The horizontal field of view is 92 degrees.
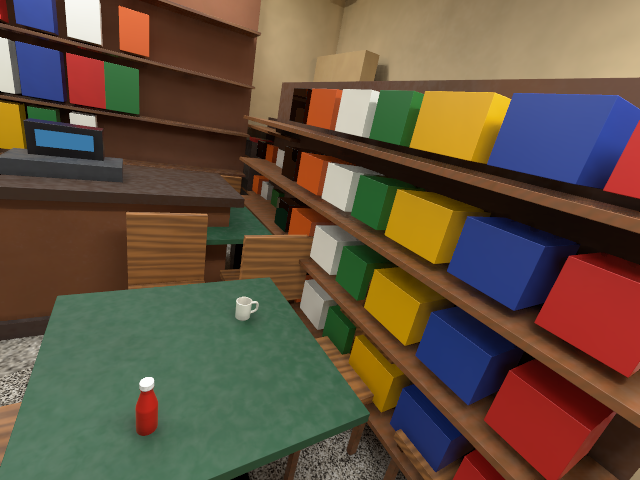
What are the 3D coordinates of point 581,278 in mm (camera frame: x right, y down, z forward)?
(688, 101, 812)

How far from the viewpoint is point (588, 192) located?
1.033 m

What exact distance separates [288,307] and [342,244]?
49.1 cm

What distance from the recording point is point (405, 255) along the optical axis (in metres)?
1.356

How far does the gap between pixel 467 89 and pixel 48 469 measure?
6.276 feet

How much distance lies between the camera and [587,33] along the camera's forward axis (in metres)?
1.812

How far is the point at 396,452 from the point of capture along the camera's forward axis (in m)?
1.352

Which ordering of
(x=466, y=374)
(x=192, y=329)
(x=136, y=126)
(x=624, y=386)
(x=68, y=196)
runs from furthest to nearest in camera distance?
1. (x=136, y=126)
2. (x=68, y=196)
3. (x=192, y=329)
4. (x=466, y=374)
5. (x=624, y=386)

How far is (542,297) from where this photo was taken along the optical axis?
103.1 cm

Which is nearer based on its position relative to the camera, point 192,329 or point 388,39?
point 192,329

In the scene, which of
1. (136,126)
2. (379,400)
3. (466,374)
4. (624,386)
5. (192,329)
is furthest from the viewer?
(136,126)

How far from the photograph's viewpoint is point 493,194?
1303 millimetres

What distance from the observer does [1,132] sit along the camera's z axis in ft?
8.178

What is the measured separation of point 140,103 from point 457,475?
3743 mm

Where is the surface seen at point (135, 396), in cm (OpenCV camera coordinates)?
(-56.8, 48.2, 95.0)

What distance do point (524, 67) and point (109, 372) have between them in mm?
2850

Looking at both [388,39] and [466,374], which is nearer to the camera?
[466,374]

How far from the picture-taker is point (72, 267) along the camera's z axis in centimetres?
201.5

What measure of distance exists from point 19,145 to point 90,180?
48.62 inches

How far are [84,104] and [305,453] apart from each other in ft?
10.506

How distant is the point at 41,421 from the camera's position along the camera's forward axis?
831 mm

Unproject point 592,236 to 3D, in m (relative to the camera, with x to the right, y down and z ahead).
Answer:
(0.906, -0.012, 1.026)
